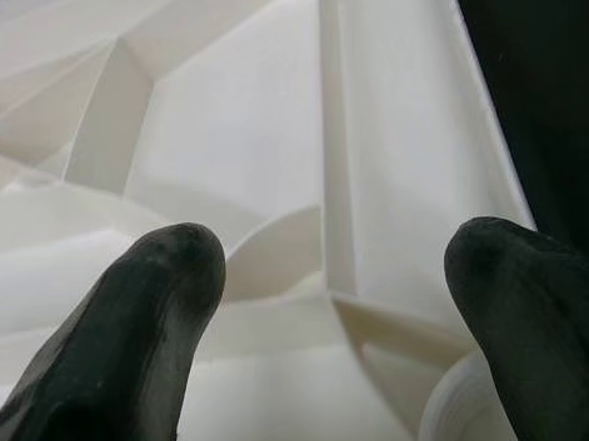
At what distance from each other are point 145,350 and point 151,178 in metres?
0.153

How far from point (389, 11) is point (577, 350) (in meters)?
0.165

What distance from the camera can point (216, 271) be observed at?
0.324ft

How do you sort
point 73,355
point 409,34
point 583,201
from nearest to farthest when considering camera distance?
point 73,355, point 583,201, point 409,34

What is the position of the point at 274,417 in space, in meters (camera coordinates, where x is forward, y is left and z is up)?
(0.127, 0.005, -0.049)

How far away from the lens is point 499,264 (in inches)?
3.15

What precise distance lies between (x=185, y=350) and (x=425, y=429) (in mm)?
47

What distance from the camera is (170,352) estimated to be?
0.073 m

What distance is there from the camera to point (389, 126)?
16.5 centimetres

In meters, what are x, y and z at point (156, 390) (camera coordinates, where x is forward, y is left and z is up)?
(0.067, 0.018, -0.022)

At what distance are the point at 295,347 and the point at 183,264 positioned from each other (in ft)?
0.191

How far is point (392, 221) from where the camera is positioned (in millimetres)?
144

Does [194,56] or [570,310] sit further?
[194,56]

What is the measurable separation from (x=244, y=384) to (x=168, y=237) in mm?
60

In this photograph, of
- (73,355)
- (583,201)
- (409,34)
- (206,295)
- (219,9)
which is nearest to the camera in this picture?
(73,355)

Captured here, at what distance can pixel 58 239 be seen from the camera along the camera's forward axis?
200mm

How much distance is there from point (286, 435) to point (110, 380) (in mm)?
75

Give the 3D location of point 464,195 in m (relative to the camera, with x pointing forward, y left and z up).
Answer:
(0.139, -0.046, 0.007)

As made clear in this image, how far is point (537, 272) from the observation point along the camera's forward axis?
0.073m

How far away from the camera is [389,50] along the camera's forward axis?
0.602ft

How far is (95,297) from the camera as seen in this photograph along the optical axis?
2.80 inches

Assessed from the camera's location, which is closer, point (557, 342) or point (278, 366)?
point (557, 342)
